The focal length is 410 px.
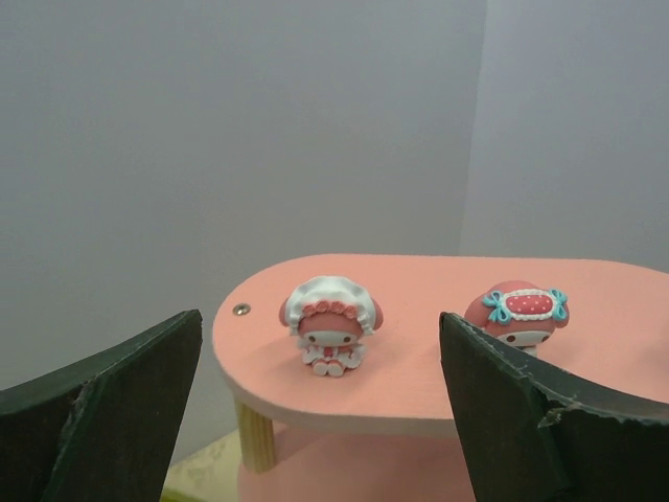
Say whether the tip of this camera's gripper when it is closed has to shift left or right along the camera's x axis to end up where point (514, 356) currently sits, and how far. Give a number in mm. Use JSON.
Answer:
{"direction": "right", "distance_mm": 51}

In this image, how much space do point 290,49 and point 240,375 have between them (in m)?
0.419

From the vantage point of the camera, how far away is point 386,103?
25.15 inches

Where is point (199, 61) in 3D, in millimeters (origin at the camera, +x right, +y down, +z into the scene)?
(-154, -210, 439)

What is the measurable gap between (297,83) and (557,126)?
1.497ft

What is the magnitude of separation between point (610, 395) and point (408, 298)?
240mm

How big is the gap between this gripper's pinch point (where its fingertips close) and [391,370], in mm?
117

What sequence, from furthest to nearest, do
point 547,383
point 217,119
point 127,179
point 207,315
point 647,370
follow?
point 207,315 → point 217,119 → point 127,179 → point 647,370 → point 547,383

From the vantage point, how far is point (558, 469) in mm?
69

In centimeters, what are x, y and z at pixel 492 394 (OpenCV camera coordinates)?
(3.7, 3.4, 9.8)

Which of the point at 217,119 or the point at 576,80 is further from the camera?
the point at 576,80

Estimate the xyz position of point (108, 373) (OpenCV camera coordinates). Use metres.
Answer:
(-0.051, 0.026, 0.089)

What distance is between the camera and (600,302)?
309 mm

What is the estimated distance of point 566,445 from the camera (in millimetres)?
67

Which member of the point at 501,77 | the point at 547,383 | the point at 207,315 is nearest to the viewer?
the point at 547,383

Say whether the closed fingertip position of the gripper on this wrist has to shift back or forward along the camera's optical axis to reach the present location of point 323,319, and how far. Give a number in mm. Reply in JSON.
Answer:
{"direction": "forward", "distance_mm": 72}

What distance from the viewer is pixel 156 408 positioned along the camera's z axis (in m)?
0.111

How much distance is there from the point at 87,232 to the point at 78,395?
1.327ft

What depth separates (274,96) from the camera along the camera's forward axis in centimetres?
50.9

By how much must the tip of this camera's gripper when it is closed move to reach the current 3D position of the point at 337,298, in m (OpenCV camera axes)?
(0.006, -0.001, 0.071)

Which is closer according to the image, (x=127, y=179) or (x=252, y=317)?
(x=252, y=317)

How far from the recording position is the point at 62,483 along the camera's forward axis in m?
0.074

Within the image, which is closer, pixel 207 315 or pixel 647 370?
pixel 647 370

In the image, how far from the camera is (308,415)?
0.733ft

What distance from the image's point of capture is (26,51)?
1.135 feet

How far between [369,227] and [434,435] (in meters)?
0.502

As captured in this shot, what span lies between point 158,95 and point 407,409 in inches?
15.50
